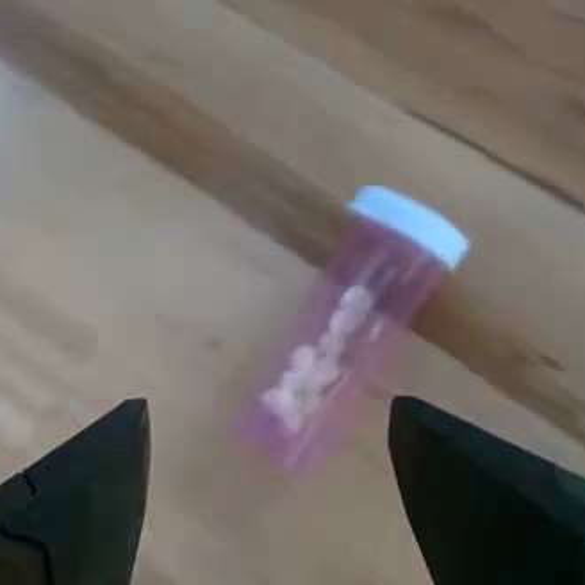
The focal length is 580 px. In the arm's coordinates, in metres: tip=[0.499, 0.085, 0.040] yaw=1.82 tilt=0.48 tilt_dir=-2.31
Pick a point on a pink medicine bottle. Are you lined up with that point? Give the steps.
Pink medicine bottle: pixel (341, 334)
Spot straight below the gripper: (307, 400)
Error right in the picture ≈ 0.008 m
Error up in the picture ≈ 0.016 m
Picture right, in the arm's axes = (cos(yaw), sin(yaw)) = (cos(1.82), sin(1.82)) = (-0.247, 0.969)
Picture up, in the arm's axes = (-sin(yaw), cos(yaw)) = (-0.969, -0.247)
Move = error right × picture right + error up × picture up = 0.008 × (-0.247, 0.969) + 0.016 × (-0.969, -0.247) = (-0.017, 0.004) m
New position = tip + move = (0.499, 0.085) + (-0.017, 0.004) = (0.482, 0.089) m
Length of the move = √((-0.017)² + 0.004²) = 0.017 m
Lined up (within 0.02 m)? 0.017 < 0.02, so yes
